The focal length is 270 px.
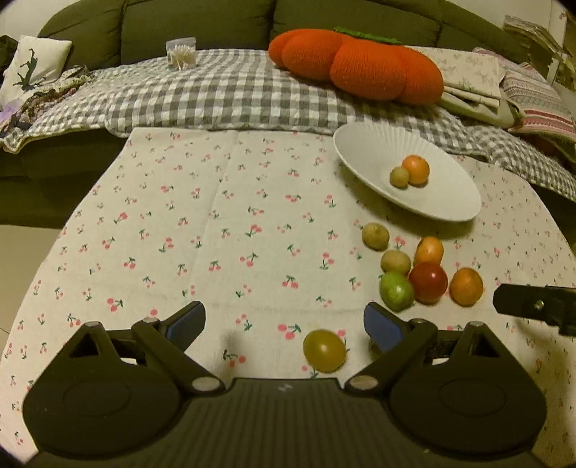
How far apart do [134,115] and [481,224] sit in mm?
557

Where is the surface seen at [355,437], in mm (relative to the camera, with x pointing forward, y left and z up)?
(42, -14, -39)

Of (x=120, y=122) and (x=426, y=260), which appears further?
(x=120, y=122)

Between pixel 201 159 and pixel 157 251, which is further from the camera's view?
pixel 201 159

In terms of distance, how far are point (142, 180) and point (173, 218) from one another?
93 millimetres

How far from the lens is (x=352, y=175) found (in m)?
0.319

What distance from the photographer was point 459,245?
0.260 metres

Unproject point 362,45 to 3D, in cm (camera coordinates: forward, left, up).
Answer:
(34.6, -13.1, 32.6)

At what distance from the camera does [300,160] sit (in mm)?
339

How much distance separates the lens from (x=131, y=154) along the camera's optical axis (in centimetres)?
34.2

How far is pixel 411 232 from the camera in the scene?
267 millimetres

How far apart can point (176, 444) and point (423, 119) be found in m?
0.533

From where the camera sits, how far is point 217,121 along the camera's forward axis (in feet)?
1.238

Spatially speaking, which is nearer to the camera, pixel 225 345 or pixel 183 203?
pixel 225 345

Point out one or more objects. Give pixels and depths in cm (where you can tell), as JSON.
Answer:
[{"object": "small clear box", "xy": [181, 52]}, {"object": "yellow-green fruit", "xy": [325, 350], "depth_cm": 16.5}, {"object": "white ribbed plate", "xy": [360, 144], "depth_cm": 33.4}, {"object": "orange pumpkin cushion", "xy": [360, 68], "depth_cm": 33.9}, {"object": "grey checked blanket", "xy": [223, 94], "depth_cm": 37.6}, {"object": "small yellowish fruit", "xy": [400, 177], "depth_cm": 30.5}]

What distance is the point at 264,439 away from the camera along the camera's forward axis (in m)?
0.042

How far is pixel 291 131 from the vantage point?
0.386m

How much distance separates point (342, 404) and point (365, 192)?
27.7 cm
